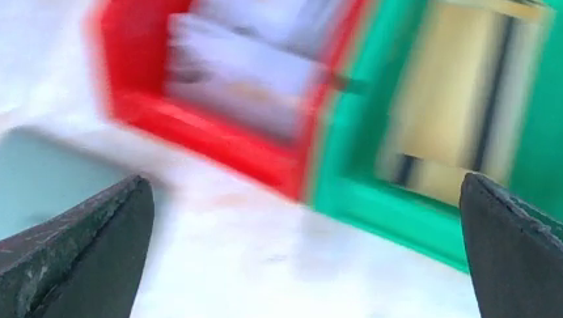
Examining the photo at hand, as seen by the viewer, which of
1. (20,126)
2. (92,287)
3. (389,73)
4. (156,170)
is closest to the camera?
(92,287)

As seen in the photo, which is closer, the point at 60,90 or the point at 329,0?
the point at 329,0

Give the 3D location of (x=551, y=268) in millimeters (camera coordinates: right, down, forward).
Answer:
(45, 18, 92)

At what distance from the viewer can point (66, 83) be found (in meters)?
0.35

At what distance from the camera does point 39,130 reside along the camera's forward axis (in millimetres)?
353

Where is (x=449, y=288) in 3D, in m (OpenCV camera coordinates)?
(0.088, 0.067, 0.294)

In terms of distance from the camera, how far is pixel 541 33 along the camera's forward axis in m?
0.29

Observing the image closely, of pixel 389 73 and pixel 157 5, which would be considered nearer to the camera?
pixel 389 73

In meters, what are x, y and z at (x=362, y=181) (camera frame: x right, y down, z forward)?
(0.039, 0.010, 0.270)

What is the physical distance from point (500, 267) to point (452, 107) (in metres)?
0.18

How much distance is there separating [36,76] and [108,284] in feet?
0.90

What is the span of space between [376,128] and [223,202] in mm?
98

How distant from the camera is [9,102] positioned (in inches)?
14.13

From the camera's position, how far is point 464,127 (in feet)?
0.94

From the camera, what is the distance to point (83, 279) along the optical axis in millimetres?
108

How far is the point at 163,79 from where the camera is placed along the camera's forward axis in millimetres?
324

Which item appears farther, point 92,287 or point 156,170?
point 156,170

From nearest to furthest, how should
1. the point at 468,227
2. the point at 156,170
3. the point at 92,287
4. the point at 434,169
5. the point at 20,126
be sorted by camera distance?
the point at 92,287 < the point at 468,227 < the point at 434,169 < the point at 156,170 < the point at 20,126

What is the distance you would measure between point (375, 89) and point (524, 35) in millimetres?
97

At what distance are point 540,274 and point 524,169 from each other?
20.9 centimetres

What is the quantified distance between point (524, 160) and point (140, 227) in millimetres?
219

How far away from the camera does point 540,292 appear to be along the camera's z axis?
0.318 feet

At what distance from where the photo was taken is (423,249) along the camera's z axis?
0.884 feet
